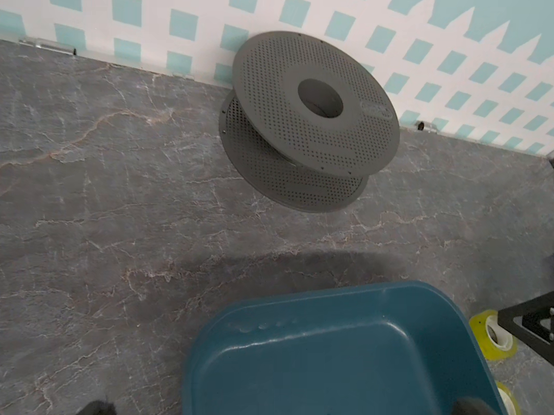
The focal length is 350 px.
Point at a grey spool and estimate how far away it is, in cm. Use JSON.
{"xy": [306, 190], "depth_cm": 39.8}
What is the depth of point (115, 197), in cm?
31.7
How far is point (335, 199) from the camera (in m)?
0.408
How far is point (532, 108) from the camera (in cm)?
57.9
